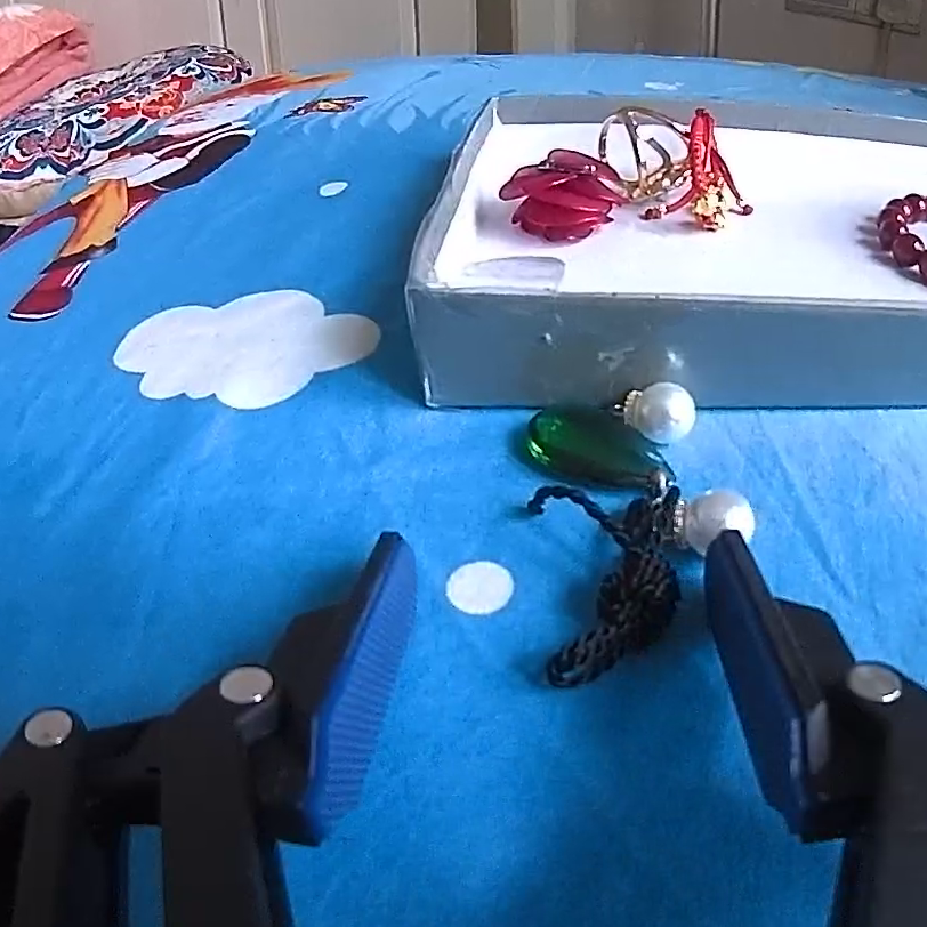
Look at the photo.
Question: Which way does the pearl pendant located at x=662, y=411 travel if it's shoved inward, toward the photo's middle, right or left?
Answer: left

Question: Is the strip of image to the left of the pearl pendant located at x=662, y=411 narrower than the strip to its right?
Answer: no

